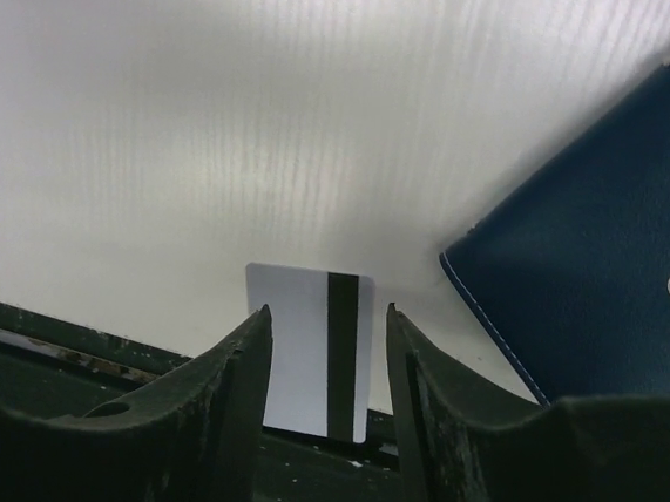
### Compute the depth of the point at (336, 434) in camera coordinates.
approximately 0.211m

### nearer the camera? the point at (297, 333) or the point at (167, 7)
the point at (167, 7)

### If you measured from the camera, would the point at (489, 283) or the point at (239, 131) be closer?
the point at (489, 283)

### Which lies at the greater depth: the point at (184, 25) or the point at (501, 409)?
the point at (184, 25)

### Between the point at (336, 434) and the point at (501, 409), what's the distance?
approximately 0.154m

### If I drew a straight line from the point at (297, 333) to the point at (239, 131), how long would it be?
approximately 0.085m

